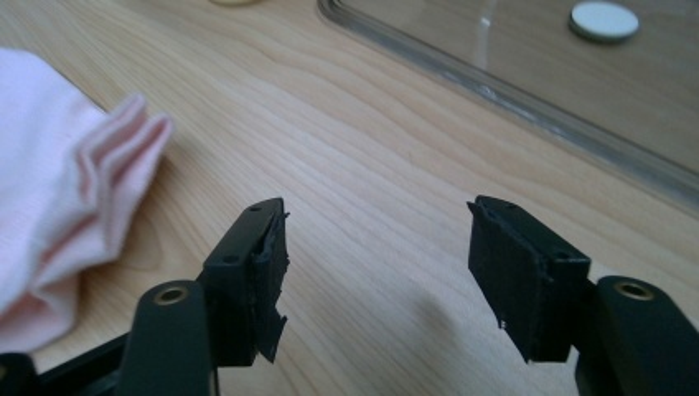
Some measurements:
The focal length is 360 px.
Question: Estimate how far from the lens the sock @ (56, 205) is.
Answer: approx. 0.120 m

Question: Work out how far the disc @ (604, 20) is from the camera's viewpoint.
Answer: approx. 0.209 m

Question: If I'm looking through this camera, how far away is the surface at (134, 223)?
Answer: approx. 0.140 m

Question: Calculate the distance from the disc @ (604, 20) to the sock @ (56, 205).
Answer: approx. 0.285 m

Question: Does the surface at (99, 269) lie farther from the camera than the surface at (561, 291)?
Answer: yes

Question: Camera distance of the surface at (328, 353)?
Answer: approx. 0.113 m

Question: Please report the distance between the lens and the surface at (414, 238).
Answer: approx. 0.136 m

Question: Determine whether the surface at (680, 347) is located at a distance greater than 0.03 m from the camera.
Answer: yes

